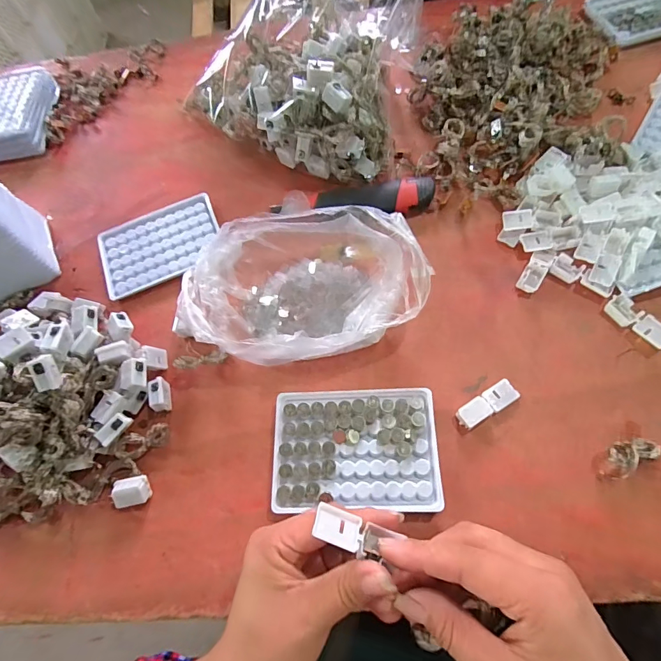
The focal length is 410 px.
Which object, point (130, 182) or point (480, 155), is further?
point (130, 182)

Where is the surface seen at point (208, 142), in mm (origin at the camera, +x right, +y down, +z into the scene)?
(-153, -236, 517)

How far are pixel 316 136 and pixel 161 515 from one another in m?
0.39

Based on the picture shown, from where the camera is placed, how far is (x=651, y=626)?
1.715 ft

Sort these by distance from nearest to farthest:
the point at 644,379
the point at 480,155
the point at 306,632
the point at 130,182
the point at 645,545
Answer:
the point at 306,632 < the point at 645,545 < the point at 644,379 < the point at 480,155 < the point at 130,182

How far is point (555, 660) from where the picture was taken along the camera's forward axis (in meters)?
0.18

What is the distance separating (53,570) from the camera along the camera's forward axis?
32.7cm

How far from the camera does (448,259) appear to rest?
0.41m

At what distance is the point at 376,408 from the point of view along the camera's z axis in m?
0.34

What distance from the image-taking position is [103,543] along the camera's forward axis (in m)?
0.33

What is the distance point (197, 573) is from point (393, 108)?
0.53 meters

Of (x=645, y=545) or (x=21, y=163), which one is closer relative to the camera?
(x=645, y=545)

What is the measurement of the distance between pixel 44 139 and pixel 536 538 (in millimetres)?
699

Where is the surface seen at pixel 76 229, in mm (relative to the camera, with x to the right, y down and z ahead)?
(-292, -116, 473)

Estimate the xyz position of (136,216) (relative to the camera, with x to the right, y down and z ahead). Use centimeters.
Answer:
(-22.3, -13.1, 47.2)

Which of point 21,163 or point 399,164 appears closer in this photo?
point 399,164

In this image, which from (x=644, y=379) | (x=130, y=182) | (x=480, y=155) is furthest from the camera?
(x=130, y=182)

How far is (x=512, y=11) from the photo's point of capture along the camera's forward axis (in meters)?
0.47

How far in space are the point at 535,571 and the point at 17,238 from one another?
0.50 metres

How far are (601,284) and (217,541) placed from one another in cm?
39.7

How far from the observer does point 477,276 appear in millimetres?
402

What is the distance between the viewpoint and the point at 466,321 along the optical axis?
38.2 centimetres

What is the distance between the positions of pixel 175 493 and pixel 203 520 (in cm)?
3.5
